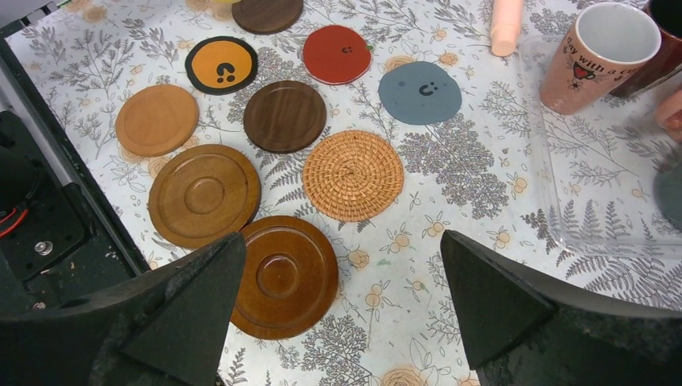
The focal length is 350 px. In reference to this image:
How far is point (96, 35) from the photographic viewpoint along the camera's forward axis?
1.428 feet

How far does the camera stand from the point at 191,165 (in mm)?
354

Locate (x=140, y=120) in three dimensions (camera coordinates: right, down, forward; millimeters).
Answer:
(-225, -85, 380)

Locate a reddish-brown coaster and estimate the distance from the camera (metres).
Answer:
[281, 277], 0.312 metres

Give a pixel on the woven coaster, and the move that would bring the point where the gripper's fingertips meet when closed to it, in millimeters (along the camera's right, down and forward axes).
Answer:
(353, 176), offset (10, -38, 195)

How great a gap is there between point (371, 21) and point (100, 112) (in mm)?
335

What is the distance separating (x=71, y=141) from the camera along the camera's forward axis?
381 millimetres

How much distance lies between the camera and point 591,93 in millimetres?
318

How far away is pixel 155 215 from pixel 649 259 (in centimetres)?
46.0

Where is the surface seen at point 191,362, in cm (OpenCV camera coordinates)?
(-4.4, 4.8, 9.9)

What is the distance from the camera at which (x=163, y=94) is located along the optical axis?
39.1cm

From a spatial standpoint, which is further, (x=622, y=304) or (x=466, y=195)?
(x=466, y=195)

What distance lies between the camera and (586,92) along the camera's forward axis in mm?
319

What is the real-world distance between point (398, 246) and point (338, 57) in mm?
229

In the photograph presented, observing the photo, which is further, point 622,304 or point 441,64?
point 441,64

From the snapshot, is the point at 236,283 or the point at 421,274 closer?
the point at 236,283

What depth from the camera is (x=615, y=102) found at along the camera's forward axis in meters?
0.368

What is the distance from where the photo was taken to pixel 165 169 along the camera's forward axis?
1.153 ft

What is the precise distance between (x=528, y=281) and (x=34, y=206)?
44.0 cm
